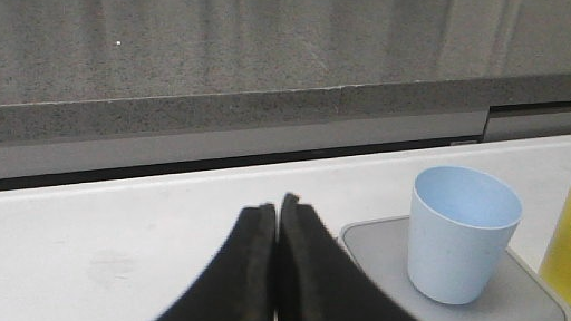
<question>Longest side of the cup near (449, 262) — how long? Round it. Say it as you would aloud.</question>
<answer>Ten centimetres.</answer>
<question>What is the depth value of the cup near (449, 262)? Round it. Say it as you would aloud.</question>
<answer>Thirty-eight centimetres.</answer>
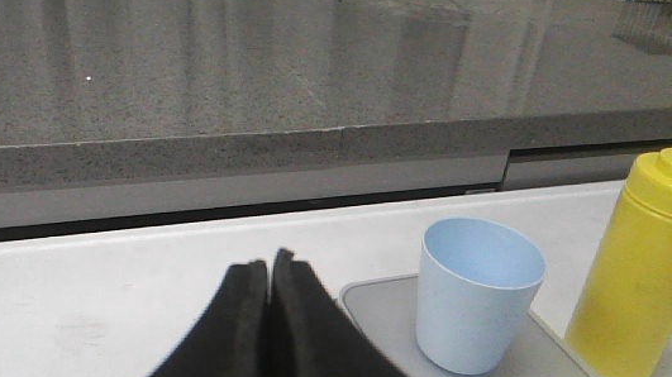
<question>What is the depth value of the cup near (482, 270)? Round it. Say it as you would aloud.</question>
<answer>Forty-one centimetres.</answer>
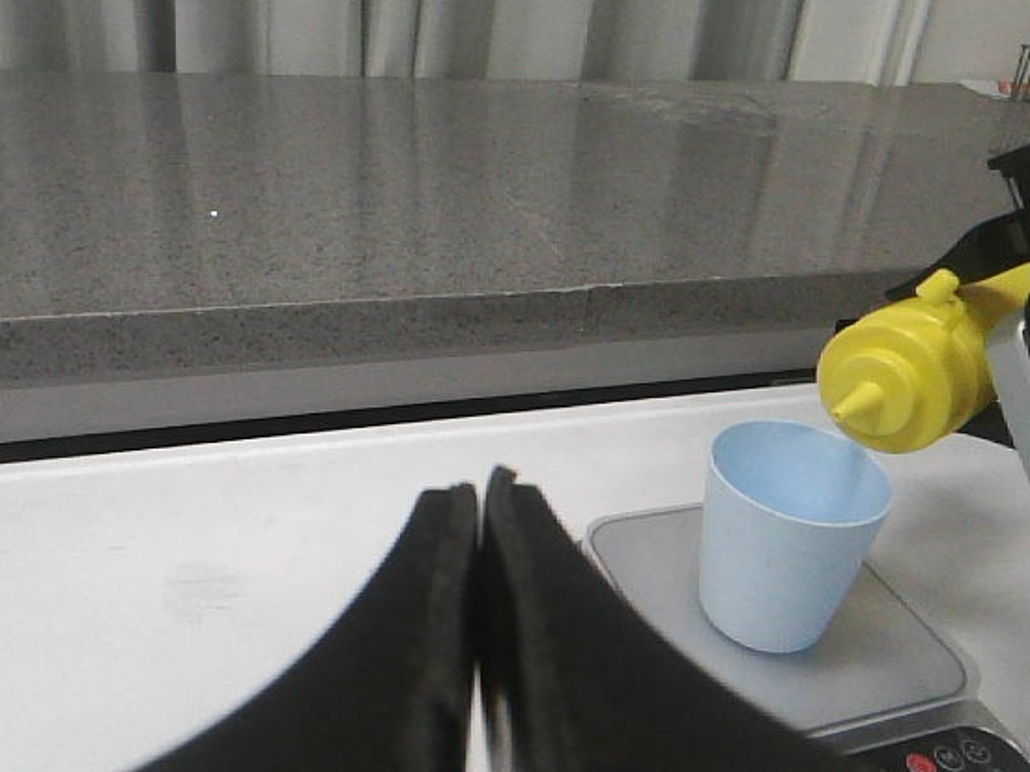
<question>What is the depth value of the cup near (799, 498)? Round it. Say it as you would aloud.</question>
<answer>Forty-one centimetres.</answer>
